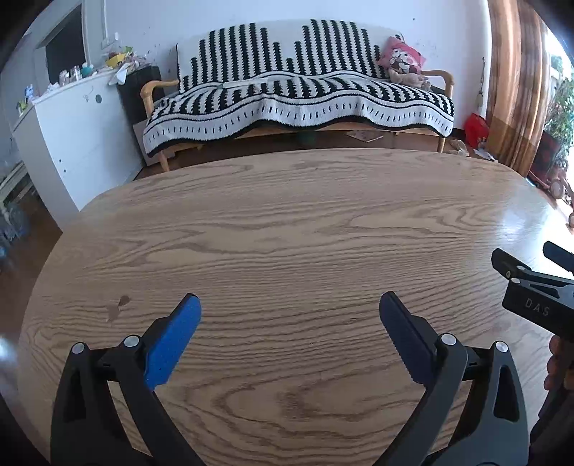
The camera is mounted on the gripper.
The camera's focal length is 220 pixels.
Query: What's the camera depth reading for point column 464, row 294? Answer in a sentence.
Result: It's roughly 16.7 cm from the lens.
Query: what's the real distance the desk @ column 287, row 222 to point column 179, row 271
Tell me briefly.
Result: approx 13.4 cm
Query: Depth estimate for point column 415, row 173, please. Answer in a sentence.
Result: It's roughly 32.3 cm from the lens.
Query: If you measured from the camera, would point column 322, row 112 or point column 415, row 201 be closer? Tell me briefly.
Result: Closer: point column 415, row 201
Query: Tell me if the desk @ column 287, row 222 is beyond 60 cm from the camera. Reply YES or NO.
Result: NO
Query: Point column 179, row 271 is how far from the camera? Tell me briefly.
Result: Depth: 21.6 cm.
